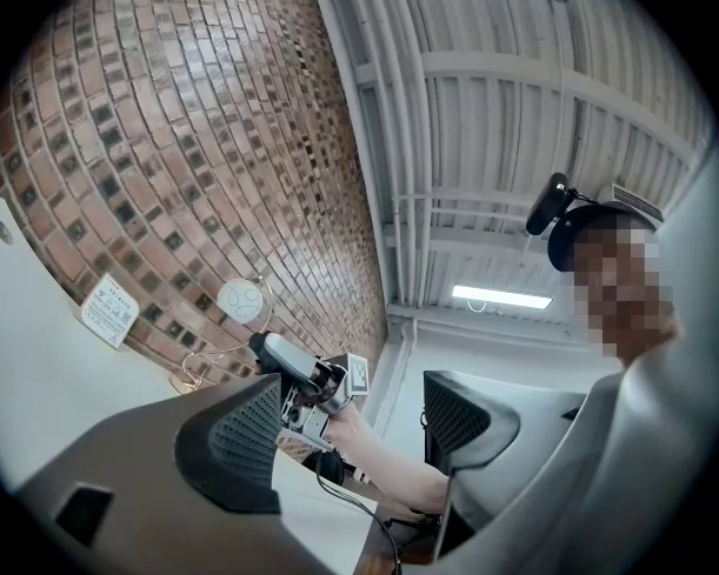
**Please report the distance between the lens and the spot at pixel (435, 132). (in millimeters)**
Somewhere near 1294 mm.

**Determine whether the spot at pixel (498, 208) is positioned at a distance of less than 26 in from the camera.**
No.

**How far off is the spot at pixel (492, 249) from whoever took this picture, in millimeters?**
1754 mm.

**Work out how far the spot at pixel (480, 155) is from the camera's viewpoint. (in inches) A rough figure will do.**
Maybe 51 in.

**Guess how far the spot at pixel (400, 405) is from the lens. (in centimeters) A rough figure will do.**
It's 245 cm away.

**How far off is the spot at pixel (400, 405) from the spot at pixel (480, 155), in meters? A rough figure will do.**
It comes to 3.36 m.

